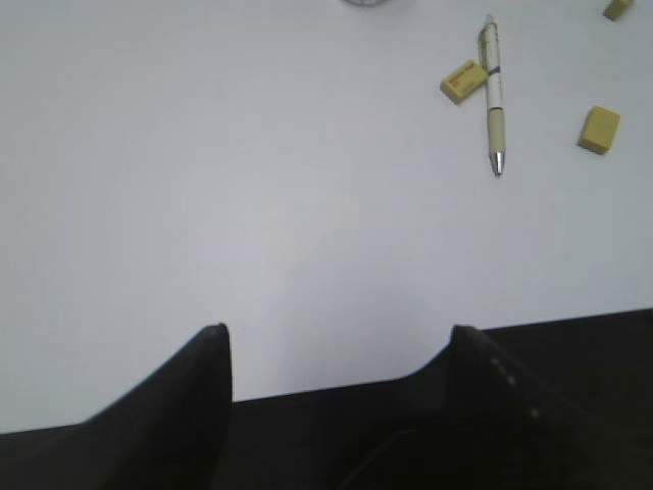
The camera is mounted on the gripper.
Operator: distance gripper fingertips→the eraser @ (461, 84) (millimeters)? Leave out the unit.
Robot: 324
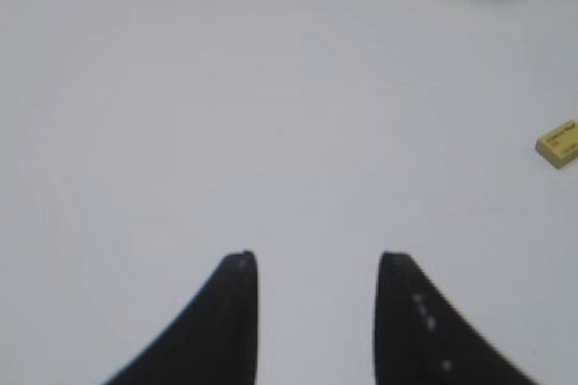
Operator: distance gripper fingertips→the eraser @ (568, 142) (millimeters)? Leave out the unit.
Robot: 355
